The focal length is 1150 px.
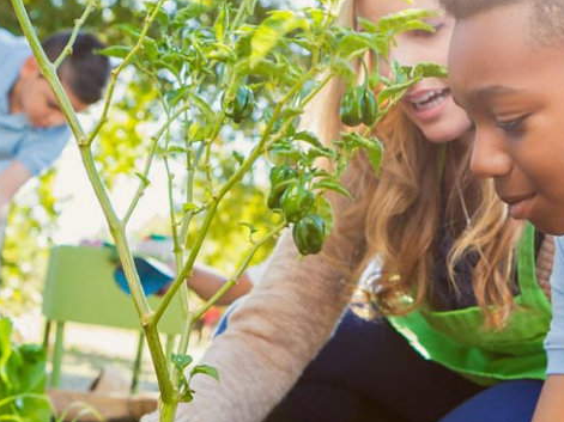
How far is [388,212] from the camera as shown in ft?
6.53

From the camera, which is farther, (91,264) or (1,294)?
(1,294)

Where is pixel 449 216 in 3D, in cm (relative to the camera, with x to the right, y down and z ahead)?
(30, 1, 208)

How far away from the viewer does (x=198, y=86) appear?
123 cm

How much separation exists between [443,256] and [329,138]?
0.98 ft

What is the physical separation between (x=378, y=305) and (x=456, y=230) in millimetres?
199

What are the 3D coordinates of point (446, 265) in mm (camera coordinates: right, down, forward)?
(295, 99, 2071)

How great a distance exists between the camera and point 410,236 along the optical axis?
2.03 meters

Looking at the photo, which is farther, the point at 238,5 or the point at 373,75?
the point at 238,5

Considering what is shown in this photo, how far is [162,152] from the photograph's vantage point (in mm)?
1271

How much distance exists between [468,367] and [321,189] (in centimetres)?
116

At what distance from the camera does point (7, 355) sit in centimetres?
326

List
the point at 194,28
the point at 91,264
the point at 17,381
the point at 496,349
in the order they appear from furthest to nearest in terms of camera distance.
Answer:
the point at 91,264
the point at 17,381
the point at 496,349
the point at 194,28

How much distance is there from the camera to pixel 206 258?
945 cm

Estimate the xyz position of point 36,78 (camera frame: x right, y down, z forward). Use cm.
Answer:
(-100, -54, 475)

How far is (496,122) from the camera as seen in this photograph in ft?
4.00

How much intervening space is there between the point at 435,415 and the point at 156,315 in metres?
1.36

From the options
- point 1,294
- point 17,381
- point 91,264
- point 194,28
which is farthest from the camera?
point 1,294

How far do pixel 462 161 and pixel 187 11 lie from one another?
39.0 inches

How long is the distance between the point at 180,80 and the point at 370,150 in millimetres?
242

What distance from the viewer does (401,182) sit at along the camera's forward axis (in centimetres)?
200

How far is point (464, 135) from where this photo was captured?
80.0 inches

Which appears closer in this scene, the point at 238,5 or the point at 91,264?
the point at 238,5
